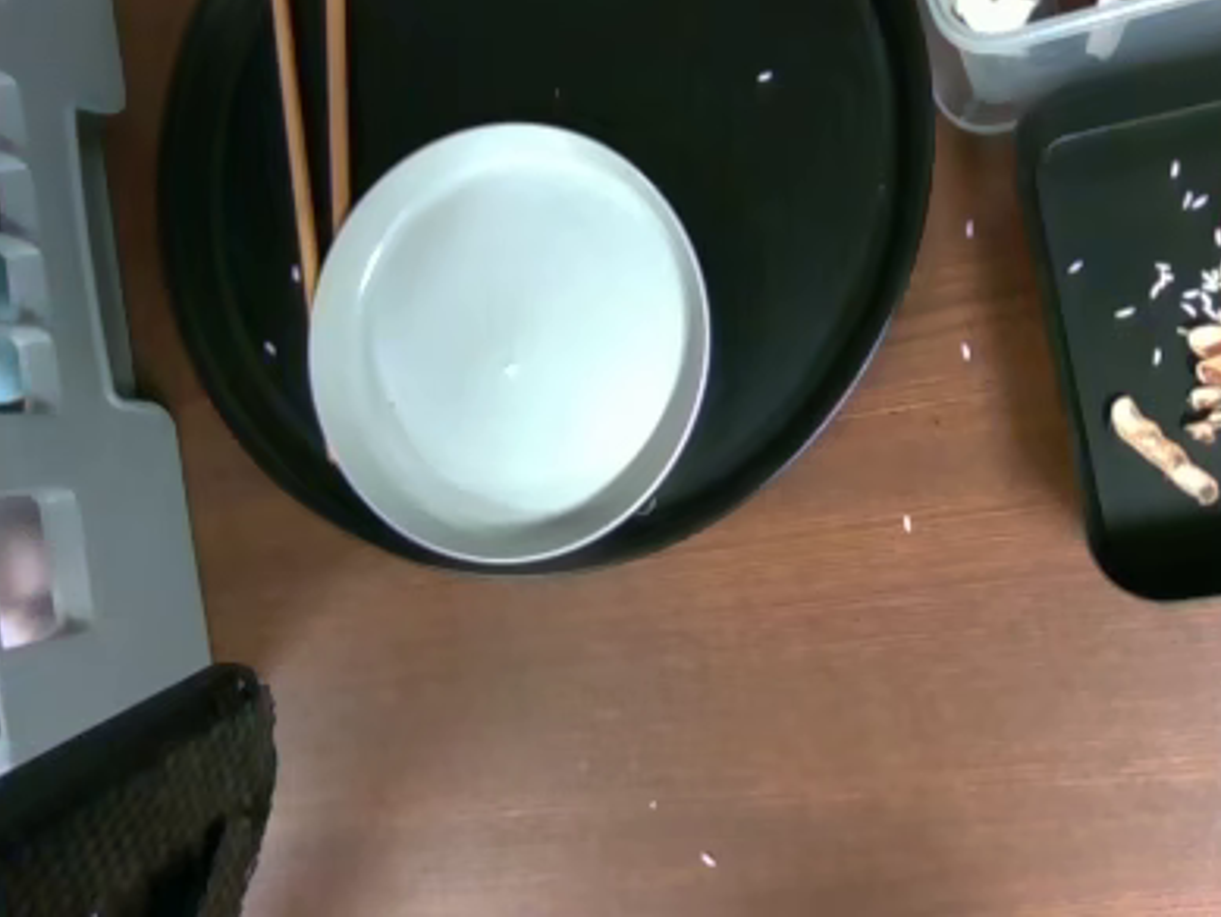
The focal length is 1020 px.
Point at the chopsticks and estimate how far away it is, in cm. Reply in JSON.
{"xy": [337, 73], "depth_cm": 47.9}
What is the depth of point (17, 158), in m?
0.446
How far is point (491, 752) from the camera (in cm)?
44.9
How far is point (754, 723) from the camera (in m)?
0.422
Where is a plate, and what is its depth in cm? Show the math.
Pixel: (510, 337)
Edge pixels: (510, 124), (510, 563)
Apparent span = 563 − 124 = 439 px
Actual span ≈ 18.8 cm
Depth = focal length × actual span ÷ apparent span = 1020 × 18.8 ÷ 439 = 43.7 cm
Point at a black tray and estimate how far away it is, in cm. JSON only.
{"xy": [1134, 510], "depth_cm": 39.2}
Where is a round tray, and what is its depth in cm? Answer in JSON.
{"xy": [792, 70], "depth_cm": 43.1}
